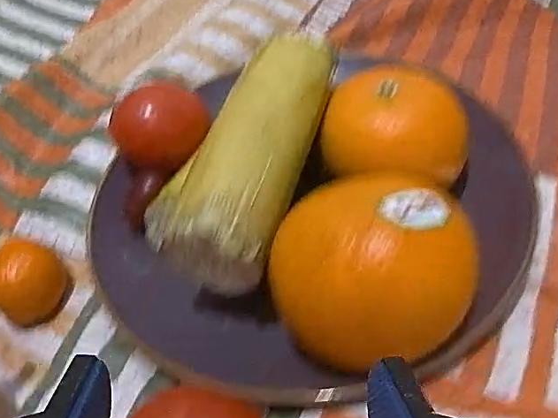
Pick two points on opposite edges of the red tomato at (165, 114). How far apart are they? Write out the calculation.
Actual size ≈ 4.2 cm
Edge pixels: (126, 160), (187, 89)
Apparent size = √((187 − 126)² + (160 − 89)²) = 94 px
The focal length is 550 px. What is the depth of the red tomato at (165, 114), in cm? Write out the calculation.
Distance from the camera = focal length × actual size / apparent size = 550 × 4.2 / 94 = 24.6 cm
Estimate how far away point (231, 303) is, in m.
0.213
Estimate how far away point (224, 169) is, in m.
0.187
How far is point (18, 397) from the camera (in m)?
0.200
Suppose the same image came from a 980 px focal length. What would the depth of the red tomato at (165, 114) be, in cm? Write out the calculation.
Distance from the camera = focal length × actual size / apparent size = 980 × 4.2 / 94 = 43.8 cm
